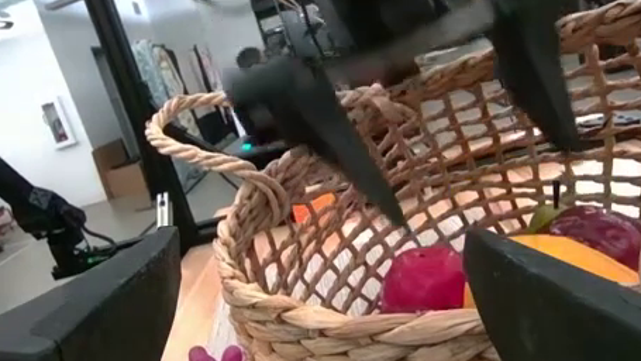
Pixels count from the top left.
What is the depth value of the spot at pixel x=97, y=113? About 5.296 m.
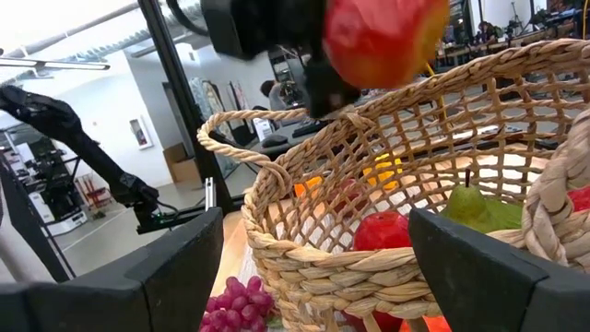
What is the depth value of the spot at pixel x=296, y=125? About 1.523 m.
